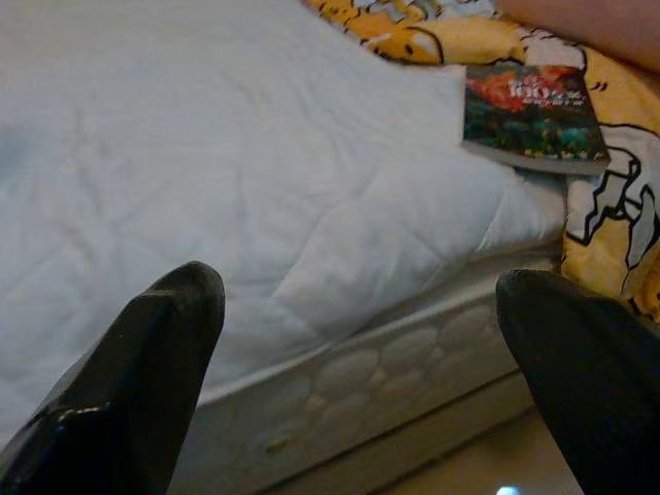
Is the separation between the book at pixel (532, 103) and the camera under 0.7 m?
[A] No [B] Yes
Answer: B
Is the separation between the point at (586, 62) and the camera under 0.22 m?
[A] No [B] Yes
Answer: A
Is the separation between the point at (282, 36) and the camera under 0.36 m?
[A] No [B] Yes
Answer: A
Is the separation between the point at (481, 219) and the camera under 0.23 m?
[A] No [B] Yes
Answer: A
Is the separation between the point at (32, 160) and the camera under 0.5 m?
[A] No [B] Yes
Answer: B
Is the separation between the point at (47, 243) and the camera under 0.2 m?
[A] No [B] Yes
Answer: A
